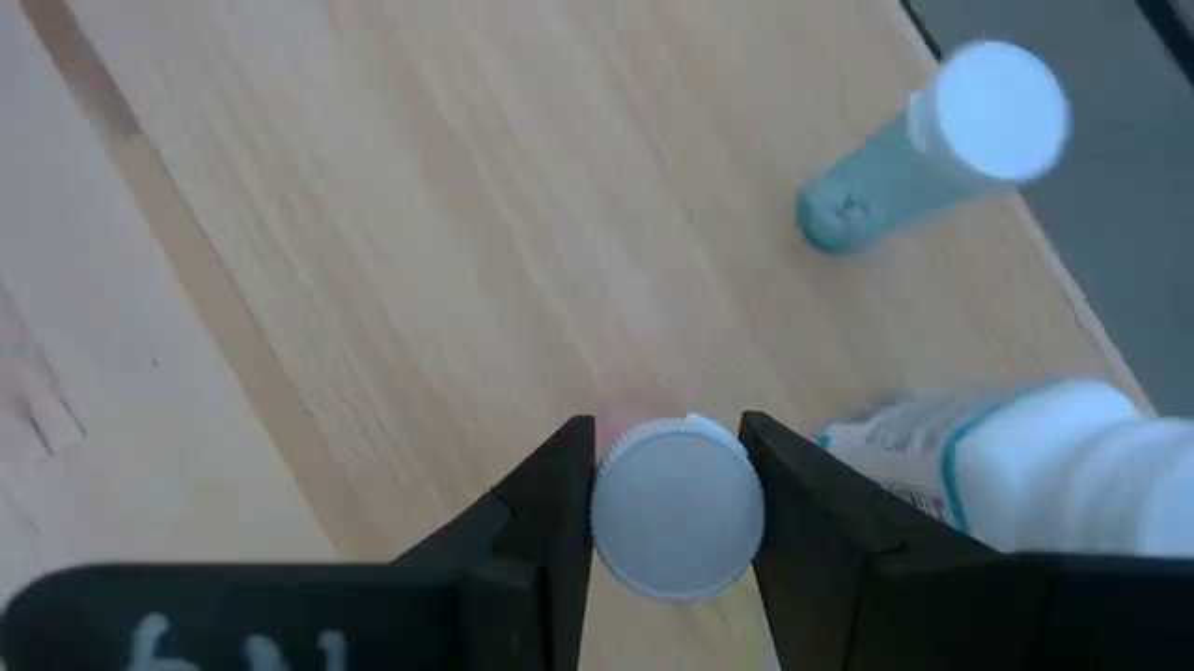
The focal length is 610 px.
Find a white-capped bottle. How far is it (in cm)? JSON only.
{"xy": [676, 517], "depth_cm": 8.7}
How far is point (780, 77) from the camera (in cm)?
16.9
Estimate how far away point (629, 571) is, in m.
0.086
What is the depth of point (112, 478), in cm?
17.8
